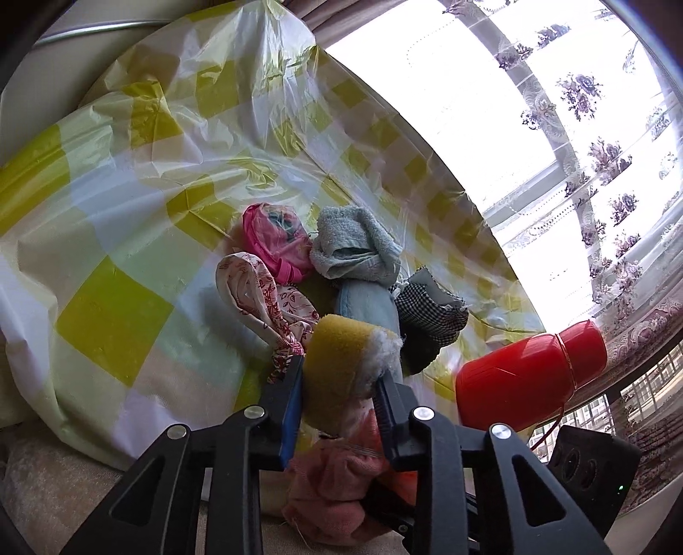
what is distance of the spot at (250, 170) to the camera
25.2 cm
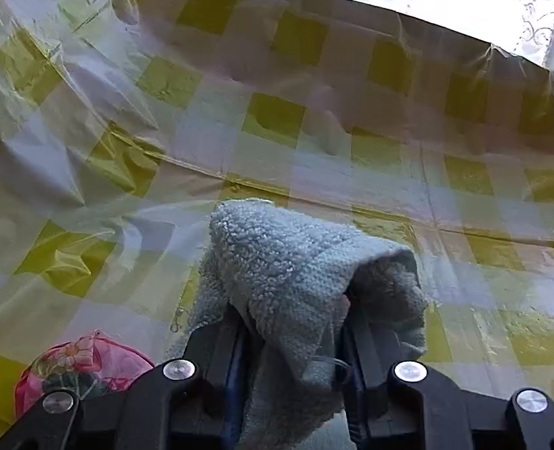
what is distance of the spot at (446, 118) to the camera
44.6 cm
